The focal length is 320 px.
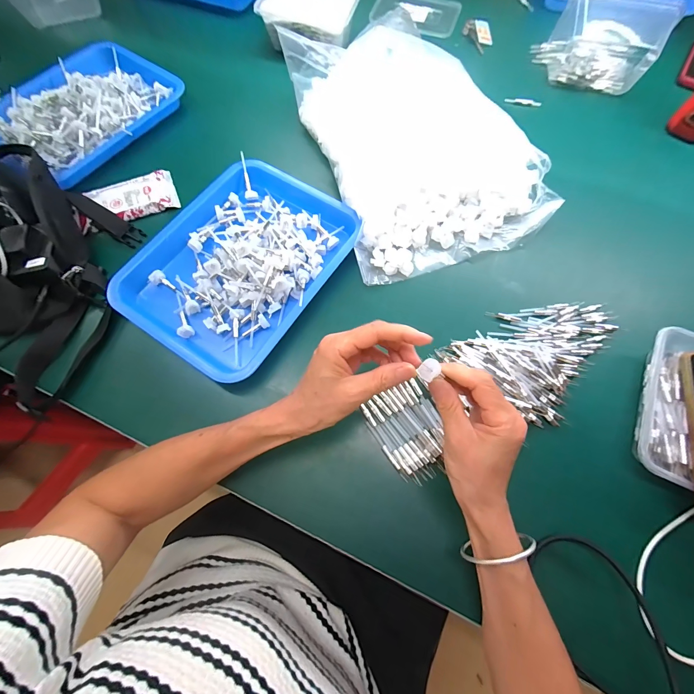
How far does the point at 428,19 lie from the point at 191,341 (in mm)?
793

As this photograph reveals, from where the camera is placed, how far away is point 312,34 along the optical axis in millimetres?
565

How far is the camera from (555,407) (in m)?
0.361

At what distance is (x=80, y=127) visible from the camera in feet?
1.599

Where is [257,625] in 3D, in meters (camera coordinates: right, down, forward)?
(-0.075, 0.233, 0.267)

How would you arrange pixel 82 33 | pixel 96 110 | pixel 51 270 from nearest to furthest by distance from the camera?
pixel 51 270
pixel 96 110
pixel 82 33

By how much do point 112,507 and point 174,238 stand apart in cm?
32.1

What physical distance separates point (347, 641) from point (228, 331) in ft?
1.256

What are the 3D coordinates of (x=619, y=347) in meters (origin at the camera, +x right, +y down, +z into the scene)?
(0.335, 0.000, 0.391)

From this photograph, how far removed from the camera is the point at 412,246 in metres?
0.441

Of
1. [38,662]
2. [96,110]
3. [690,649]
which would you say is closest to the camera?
[38,662]

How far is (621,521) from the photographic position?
13.18 inches

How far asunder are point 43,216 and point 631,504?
740 mm

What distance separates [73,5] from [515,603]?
1.211 metres

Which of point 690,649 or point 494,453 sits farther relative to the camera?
point 690,649

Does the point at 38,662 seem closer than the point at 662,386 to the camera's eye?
Yes

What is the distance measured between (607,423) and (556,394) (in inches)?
2.70

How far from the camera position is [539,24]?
2.102 ft

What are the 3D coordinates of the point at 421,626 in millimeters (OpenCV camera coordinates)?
(95, 357, 407)

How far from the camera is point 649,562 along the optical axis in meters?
0.311

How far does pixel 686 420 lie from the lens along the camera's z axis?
32.8cm

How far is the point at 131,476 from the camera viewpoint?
28.5cm

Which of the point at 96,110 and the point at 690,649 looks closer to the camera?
the point at 690,649
